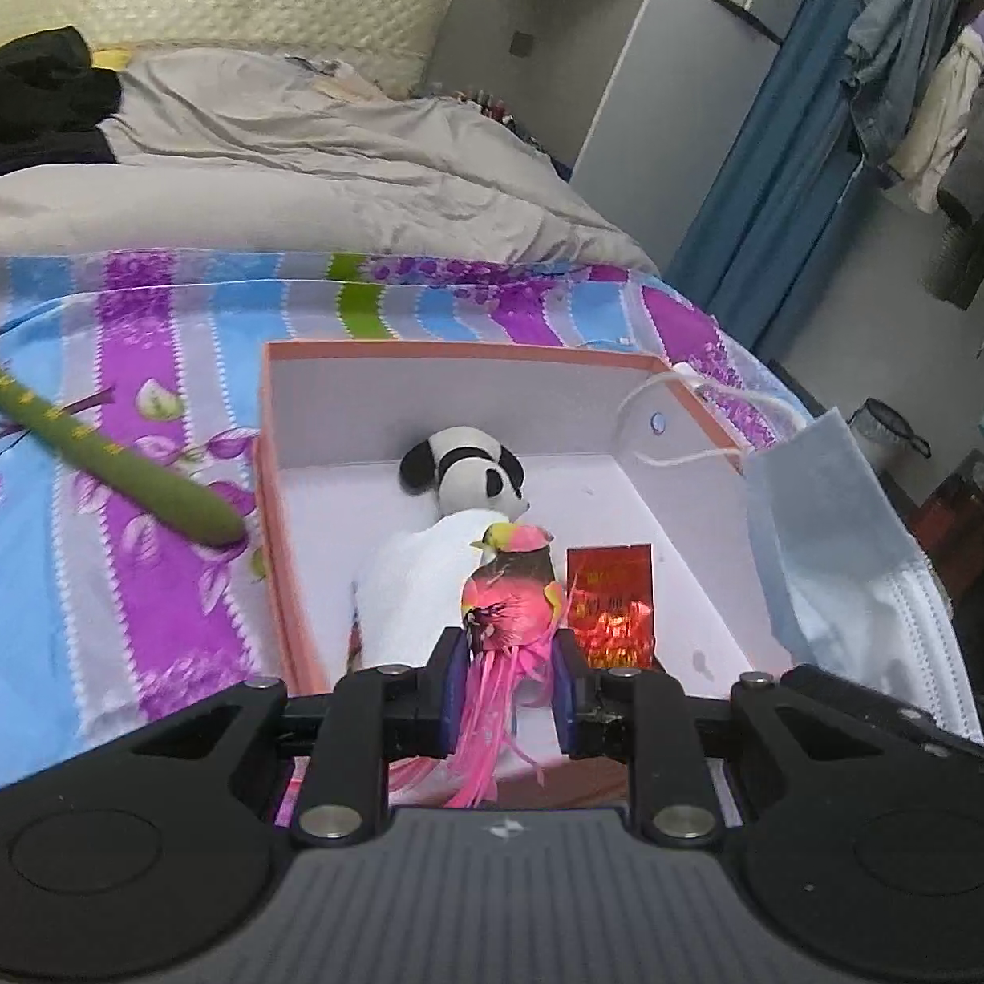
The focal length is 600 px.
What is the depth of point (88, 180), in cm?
50.8
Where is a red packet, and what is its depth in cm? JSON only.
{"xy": [611, 581], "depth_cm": 37.3}
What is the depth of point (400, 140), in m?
0.843
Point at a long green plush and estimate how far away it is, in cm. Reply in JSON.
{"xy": [200, 519], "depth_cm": 37.4}
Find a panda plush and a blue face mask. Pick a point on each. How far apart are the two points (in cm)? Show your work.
Panda plush: at (472, 472), depth ≈ 42.0 cm
Blue face mask: at (847, 581), depth ≈ 16.4 cm
Gap in the image plane ≈ 13.8 cm
Depth gap = 42.0 - 16.4 = 25.6 cm
Straight-line distance = √(gap in the image plane² + depth gap²) = √(13.8² + 25.6²) = 29.1 cm
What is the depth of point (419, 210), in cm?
75.2
